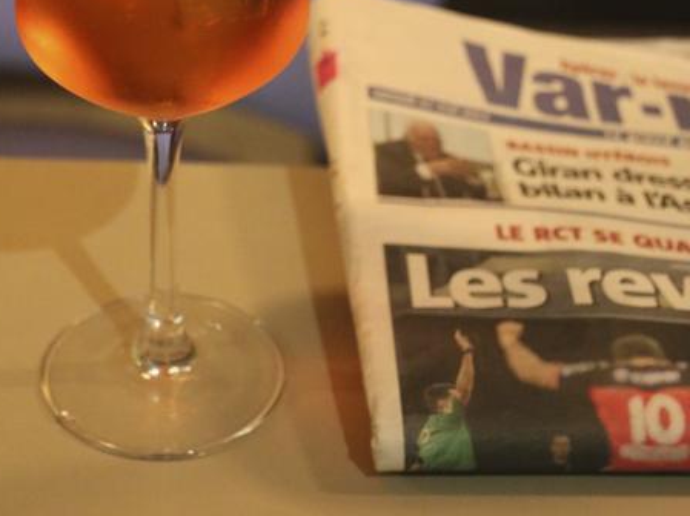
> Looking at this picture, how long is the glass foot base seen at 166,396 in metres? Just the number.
0.073
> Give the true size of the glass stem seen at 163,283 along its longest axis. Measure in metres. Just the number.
0.079
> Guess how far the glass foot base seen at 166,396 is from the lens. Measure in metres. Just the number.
0.774
